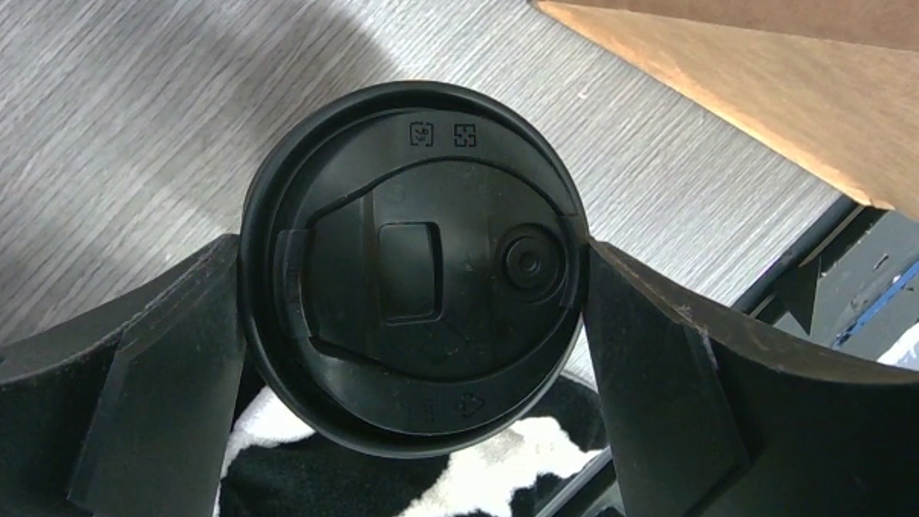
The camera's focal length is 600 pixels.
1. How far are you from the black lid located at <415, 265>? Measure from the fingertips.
It measures 18 mm.
